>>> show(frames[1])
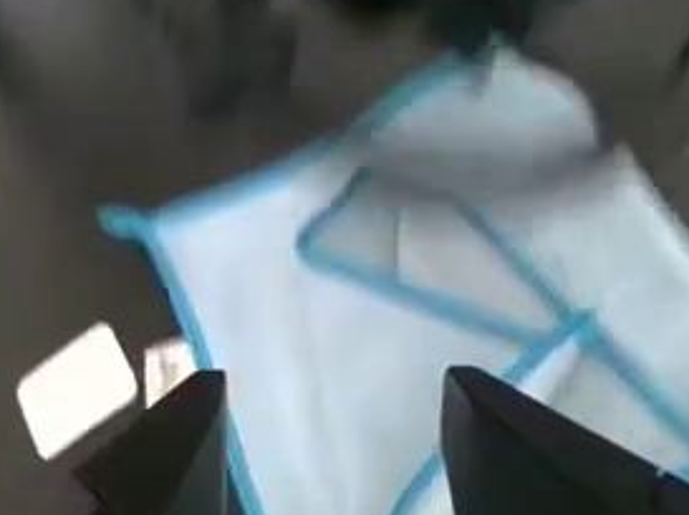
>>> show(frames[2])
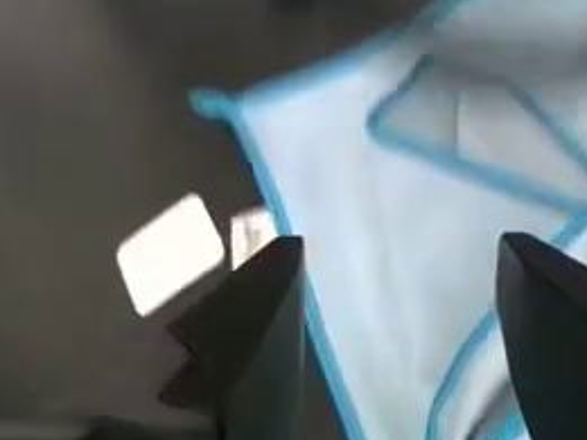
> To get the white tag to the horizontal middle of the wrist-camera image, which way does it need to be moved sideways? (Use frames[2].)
Right.
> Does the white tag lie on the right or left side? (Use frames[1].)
Left.
